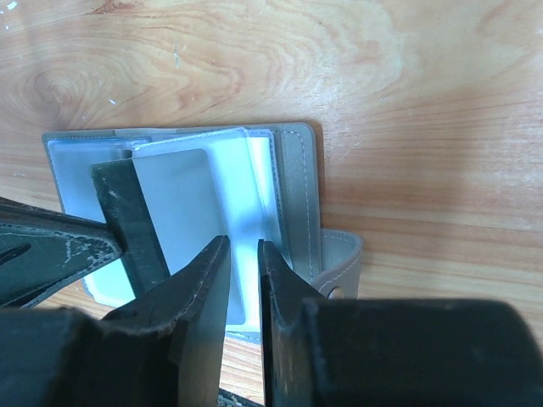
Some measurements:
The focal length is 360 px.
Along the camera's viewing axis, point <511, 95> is 0.102 meters out.
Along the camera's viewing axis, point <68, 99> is 0.185 meters out.
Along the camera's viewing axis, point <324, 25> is 0.118 meters out.
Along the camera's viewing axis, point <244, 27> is 0.130 meters out.
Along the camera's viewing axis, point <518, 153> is 0.106 meters out.
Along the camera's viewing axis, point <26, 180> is 0.228 meters out.
